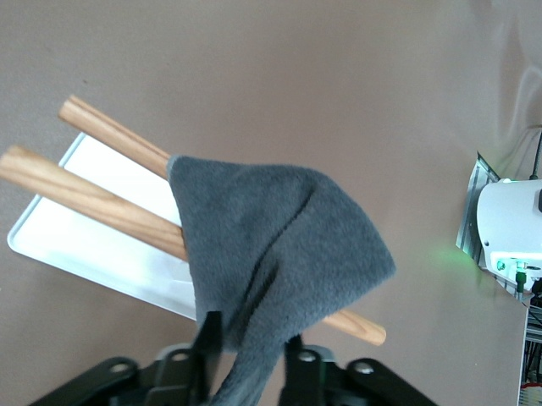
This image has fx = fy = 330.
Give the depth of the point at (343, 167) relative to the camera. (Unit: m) 0.409 metres.
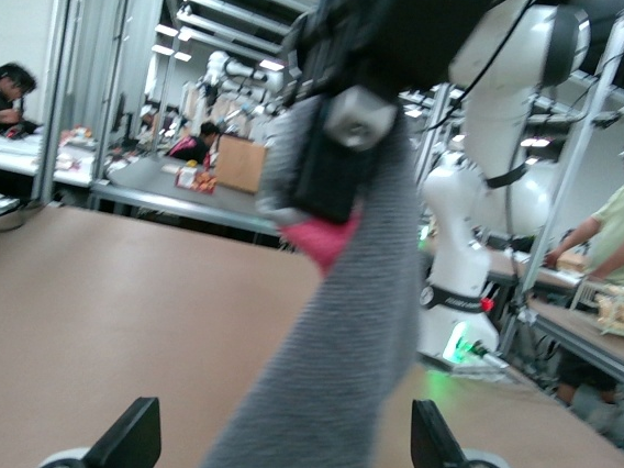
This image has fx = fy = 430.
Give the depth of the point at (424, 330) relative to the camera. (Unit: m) 0.899 metres.
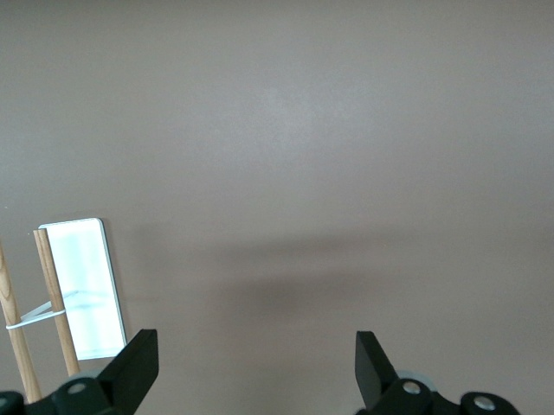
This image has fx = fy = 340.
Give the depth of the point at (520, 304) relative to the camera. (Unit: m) 0.532 metres.
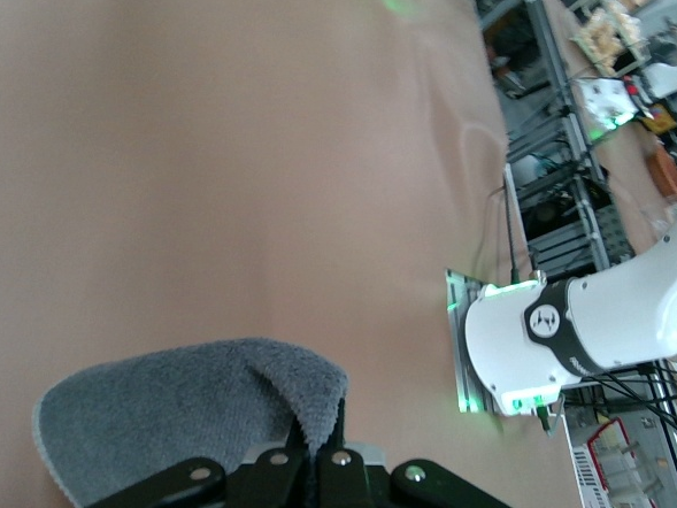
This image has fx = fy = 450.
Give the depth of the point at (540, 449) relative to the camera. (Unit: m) 0.643 metres.
